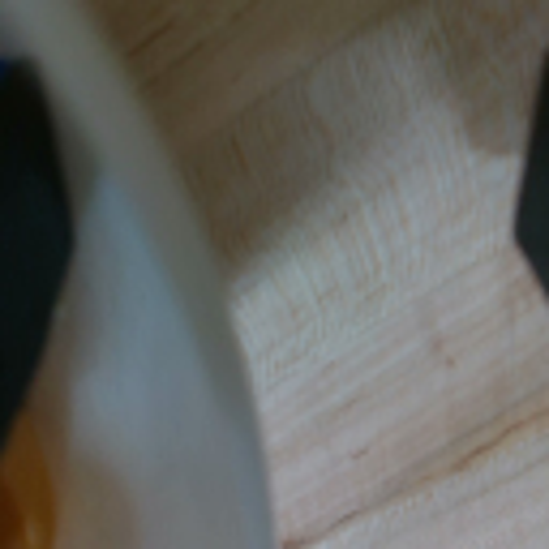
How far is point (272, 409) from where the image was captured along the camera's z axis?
10.0 centimetres

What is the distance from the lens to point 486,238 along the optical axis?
86 mm

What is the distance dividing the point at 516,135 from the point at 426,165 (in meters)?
0.013

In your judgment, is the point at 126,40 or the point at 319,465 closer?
the point at 126,40

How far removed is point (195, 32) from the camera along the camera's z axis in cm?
7.2

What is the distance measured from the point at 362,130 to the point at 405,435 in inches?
1.93

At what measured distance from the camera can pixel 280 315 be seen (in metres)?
0.092

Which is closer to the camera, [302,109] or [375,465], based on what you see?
[302,109]

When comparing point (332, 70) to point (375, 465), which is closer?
point (332, 70)

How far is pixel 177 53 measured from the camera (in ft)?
0.241

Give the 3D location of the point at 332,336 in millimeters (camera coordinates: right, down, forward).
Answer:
(10, 8, 94)

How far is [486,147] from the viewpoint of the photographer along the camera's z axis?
8.0 cm

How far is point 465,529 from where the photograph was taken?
116mm

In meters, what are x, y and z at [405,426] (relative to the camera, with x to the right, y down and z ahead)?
(0.025, 0.022, 0.103)

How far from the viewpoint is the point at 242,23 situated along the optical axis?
72 millimetres

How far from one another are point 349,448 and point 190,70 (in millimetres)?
62

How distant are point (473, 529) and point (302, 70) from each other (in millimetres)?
85

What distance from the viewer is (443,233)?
86mm

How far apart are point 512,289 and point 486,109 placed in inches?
1.02

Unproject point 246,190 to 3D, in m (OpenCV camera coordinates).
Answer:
(-0.004, -0.010, 0.082)

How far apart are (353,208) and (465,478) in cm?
5.4
